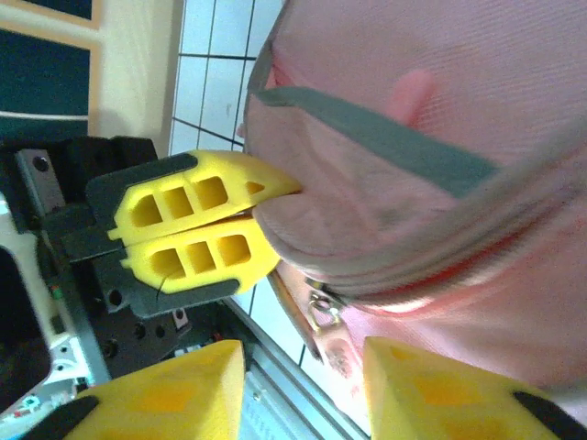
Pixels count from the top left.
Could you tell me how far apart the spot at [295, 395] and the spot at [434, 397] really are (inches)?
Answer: Estimated: 14 in.
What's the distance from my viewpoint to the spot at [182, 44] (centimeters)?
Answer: I'd estimate 57 cm.
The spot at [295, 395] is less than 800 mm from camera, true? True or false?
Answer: true
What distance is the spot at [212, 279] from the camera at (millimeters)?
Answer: That's 128 mm.
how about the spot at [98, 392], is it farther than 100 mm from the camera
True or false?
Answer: false
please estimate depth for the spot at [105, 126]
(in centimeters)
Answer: It's about 63 cm away.
